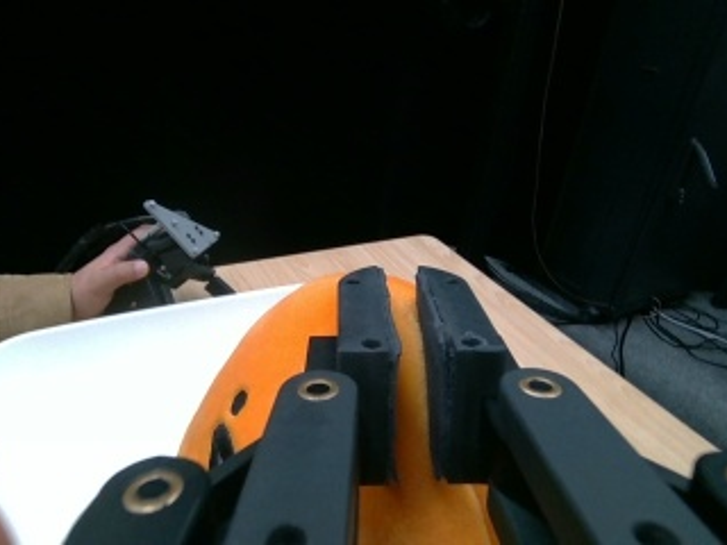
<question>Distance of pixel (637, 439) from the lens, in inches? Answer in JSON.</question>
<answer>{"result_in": 19.4}</answer>
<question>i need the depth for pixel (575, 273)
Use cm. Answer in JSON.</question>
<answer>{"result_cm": 180.9}</answer>
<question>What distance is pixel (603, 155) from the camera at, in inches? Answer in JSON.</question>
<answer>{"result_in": 64.5}</answer>
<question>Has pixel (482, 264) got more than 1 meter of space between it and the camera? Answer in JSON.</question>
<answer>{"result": true}</answer>
